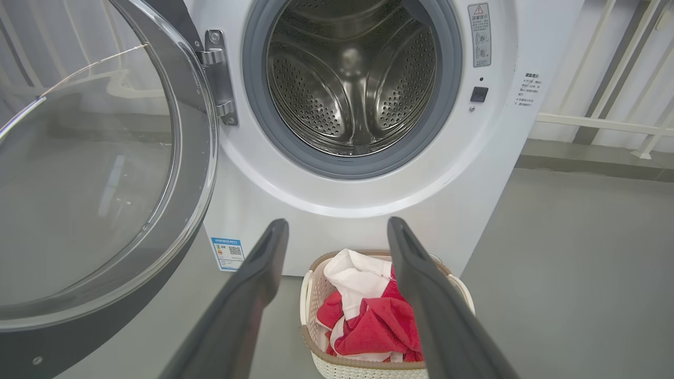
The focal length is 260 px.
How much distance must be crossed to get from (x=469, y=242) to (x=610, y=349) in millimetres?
386

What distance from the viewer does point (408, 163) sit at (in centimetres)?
46.7

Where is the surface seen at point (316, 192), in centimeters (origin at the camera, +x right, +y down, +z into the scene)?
(-3.9, 2.0, 50.8)

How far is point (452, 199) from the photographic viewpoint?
1.562 ft

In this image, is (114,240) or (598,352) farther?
(598,352)

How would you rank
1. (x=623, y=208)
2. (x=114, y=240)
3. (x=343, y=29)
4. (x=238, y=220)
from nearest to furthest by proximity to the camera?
(x=114, y=240) → (x=343, y=29) → (x=238, y=220) → (x=623, y=208)

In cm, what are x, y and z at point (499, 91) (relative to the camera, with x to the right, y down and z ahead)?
(24.9, -14.0, 38.5)

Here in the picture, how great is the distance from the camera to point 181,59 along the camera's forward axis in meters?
0.289

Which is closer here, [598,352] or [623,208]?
[598,352]

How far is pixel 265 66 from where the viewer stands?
1.304 feet

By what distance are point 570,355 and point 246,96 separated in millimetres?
800

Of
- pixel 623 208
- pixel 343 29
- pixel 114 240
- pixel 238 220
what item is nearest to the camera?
pixel 114 240

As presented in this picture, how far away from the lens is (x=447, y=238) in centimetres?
52.6

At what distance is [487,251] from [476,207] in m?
0.352

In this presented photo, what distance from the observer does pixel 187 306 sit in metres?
0.567

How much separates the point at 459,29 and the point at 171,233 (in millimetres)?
447

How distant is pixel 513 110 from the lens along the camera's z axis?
1.272ft

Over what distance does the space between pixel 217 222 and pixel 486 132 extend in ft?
1.769

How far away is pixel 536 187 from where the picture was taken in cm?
106.2

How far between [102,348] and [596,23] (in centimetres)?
196.1

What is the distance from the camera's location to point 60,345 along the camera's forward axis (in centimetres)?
23.1

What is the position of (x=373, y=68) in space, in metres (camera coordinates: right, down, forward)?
(0.061, -0.190, 0.421)
